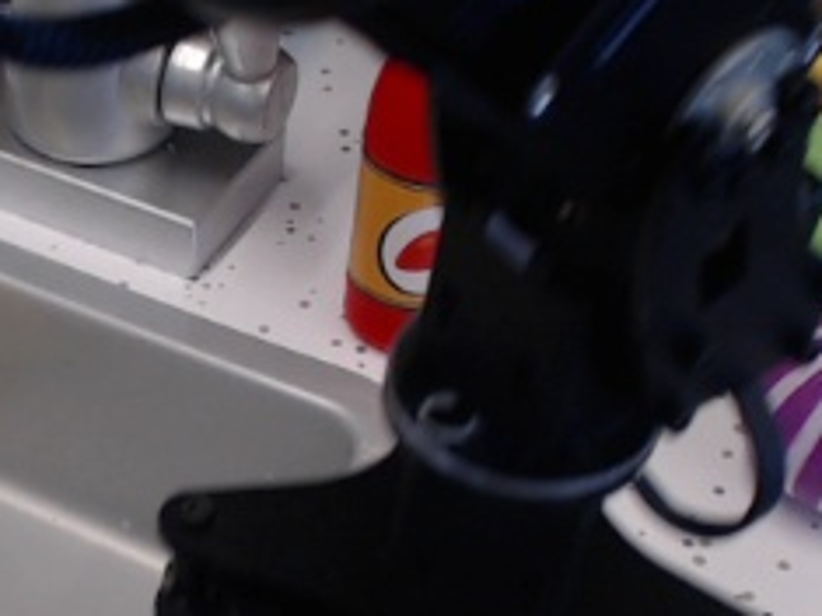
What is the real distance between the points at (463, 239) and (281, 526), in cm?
7.4
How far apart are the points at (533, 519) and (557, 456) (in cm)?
1.7
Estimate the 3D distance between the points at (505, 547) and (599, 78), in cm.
10.0
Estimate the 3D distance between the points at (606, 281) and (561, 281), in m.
0.006
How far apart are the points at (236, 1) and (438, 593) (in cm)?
14.8
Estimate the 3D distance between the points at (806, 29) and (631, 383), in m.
0.05
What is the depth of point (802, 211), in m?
0.29
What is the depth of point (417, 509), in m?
0.32
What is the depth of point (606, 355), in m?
0.28
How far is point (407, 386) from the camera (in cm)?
30.4
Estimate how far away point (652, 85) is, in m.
0.24
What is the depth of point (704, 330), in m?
0.28
